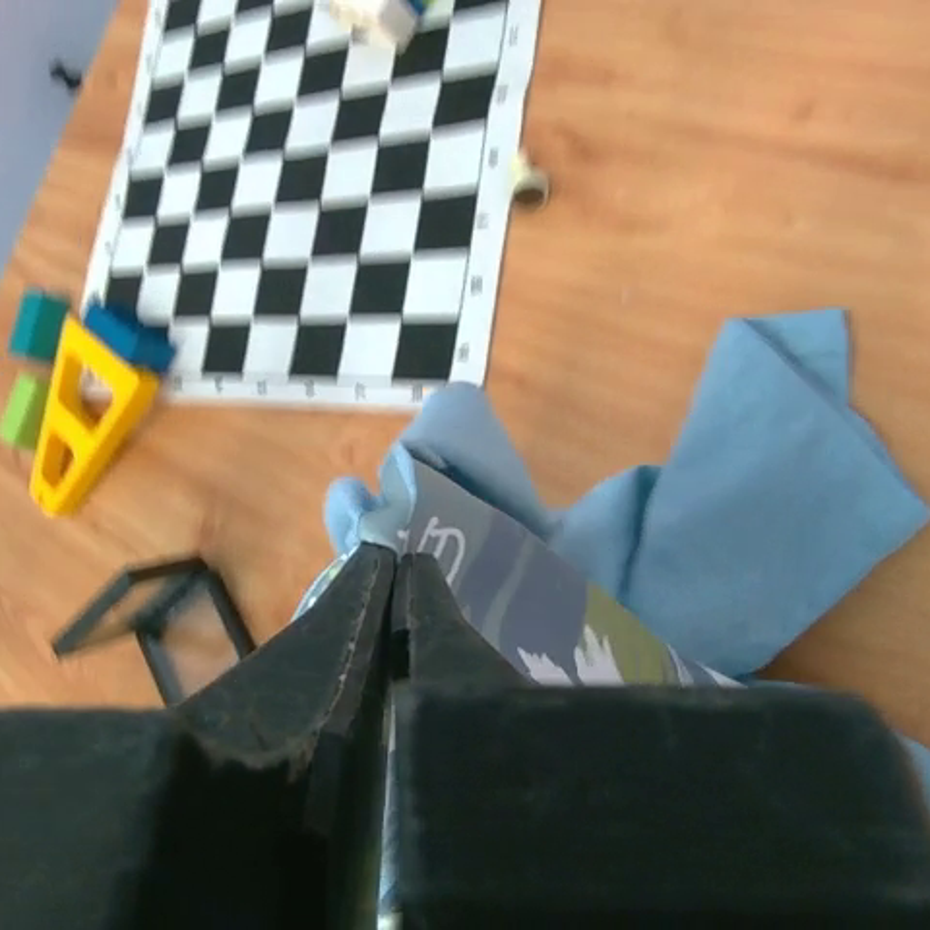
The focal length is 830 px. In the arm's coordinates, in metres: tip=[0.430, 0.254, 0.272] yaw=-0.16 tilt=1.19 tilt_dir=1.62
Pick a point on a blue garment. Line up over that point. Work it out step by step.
Blue garment: pixel (725, 537)
Going straight down, the gripper lands at: (489, 582)
Offset right in the image ≈ 0.022 m
Offset up in the image ≈ 0.036 m
Image right, in the arm's axes = (cos(yaw), sin(yaw)) = (cos(-0.16), sin(-0.16)) = (0.987, -0.159)
Image up, in the arm's axes = (-sin(yaw), cos(yaw)) = (0.159, 0.987)
Move = offset right × image right + offset up × image up = 0.022 × (0.987, -0.159) + 0.036 × (0.159, 0.987) = (0.027, 0.032) m
New position = tip + move = (0.430, 0.254) + (0.027, 0.032) = (0.457, 0.286) m
Distance to move = √(0.027² + 0.032²) = 0.042 m
Lined up to begin with (within 0.02 m)? 0.042 ≥ 0.02, so no
